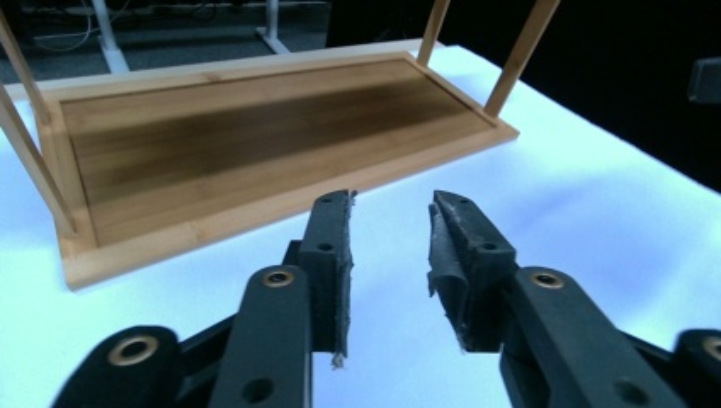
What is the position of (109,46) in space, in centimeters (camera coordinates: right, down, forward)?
(-105.0, -65.9, 153.0)

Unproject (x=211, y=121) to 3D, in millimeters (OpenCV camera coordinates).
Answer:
(-146, -81, 361)

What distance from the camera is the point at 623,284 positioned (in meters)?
0.32

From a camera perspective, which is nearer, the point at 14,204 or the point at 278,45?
the point at 14,204

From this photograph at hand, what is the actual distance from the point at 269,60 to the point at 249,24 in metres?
1.86

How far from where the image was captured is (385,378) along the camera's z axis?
227 mm

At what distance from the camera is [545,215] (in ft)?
1.21

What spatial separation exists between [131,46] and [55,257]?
1794 millimetres

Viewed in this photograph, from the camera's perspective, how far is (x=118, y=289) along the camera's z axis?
232 millimetres

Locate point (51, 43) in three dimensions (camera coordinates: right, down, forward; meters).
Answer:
(-1.288, -0.672, 1.528)

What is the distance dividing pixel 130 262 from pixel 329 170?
6.86 inches

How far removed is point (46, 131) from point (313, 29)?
6.930ft

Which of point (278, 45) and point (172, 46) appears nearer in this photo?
point (172, 46)

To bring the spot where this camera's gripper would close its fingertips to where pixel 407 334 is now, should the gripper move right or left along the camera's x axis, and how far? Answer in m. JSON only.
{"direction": "right", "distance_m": 0.022}

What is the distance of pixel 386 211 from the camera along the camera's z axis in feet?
1.08

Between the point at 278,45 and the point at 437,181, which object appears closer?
the point at 437,181

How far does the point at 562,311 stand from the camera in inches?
2.40

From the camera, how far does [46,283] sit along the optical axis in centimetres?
22.6

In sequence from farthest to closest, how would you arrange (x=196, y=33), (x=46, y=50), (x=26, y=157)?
(x=196, y=33)
(x=46, y=50)
(x=26, y=157)

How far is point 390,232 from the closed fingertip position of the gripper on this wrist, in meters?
0.20

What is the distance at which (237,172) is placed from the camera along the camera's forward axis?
0.32 metres

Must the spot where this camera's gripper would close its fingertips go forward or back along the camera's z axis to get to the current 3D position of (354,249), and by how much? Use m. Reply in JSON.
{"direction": "forward", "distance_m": 0.178}

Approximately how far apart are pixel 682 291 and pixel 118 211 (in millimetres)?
476

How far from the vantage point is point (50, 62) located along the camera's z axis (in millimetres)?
1444

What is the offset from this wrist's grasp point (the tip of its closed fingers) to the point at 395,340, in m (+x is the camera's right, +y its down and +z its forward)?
(0.013, 0.083, 0.131)

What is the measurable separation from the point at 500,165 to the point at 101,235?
0.38m

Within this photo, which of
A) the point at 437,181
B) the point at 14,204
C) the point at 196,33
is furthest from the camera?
the point at 196,33
